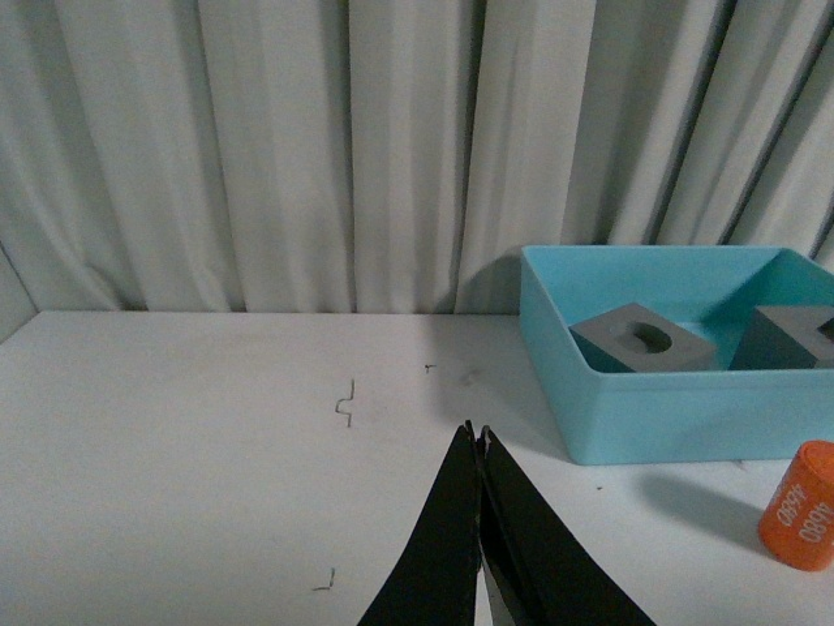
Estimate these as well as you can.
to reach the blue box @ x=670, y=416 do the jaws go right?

Yep

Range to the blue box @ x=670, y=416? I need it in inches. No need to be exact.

About 16 in

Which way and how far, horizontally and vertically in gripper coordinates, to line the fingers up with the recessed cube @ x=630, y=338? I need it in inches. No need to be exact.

Right by 7 in / down by 7 in

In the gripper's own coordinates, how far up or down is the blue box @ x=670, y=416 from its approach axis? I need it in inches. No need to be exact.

Down by 8 in

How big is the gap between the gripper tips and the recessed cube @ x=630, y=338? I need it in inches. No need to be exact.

About 17 in

